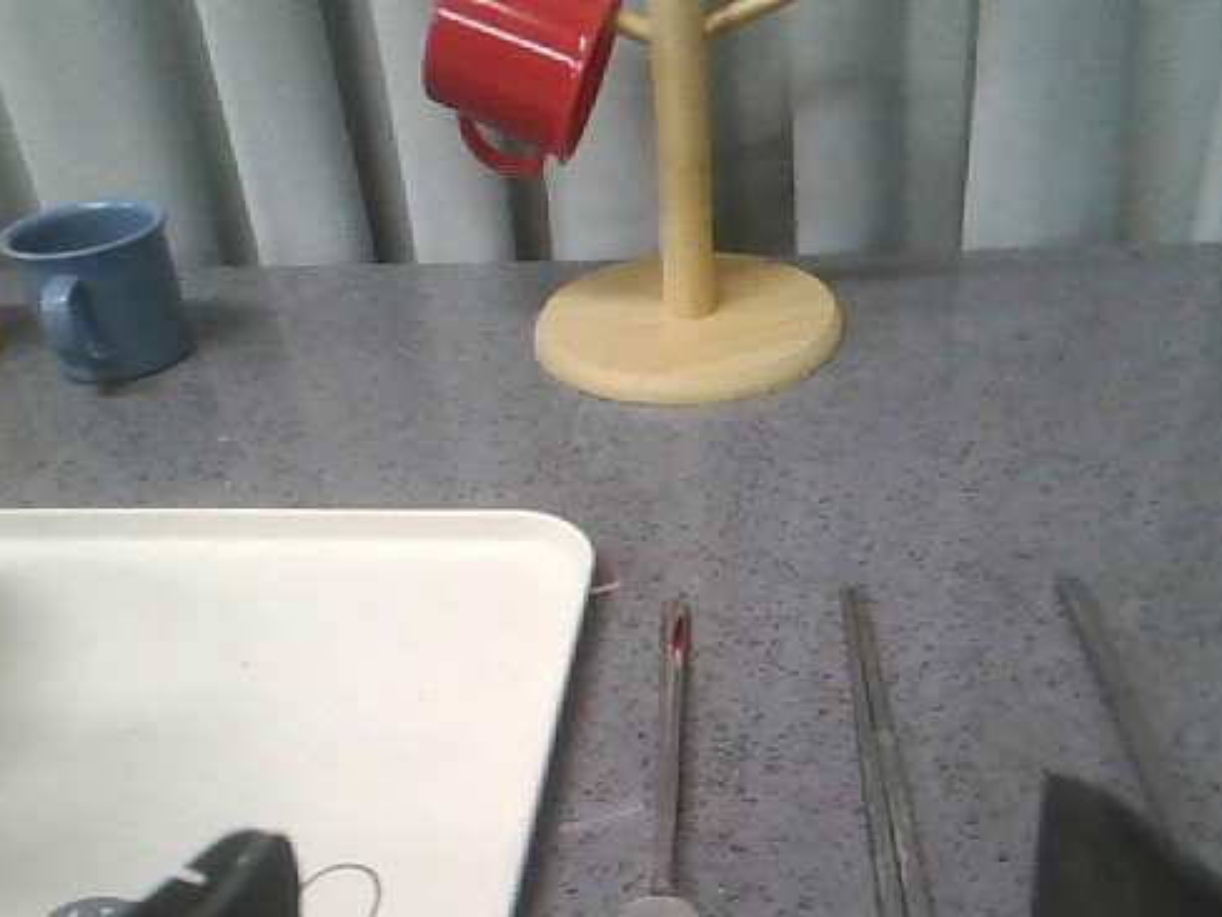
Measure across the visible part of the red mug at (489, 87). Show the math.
True span ≈ 7.4 cm
Edge pixels: (426, 87), (599, 87)
Apparent span = 599 - 426 = 173 px
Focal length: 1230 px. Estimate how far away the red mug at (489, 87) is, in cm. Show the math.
Distance from the camera = focal length * true span / apparent span = 1230 * 7.4 / 173 = 52.6 cm
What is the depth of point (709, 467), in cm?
49.8
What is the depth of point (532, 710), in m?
0.384
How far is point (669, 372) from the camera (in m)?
0.546
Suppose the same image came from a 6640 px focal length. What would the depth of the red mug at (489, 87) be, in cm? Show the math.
Distance from the camera = focal length * true span / apparent span = 6640 * 7.4 / 173 = 284.0 cm
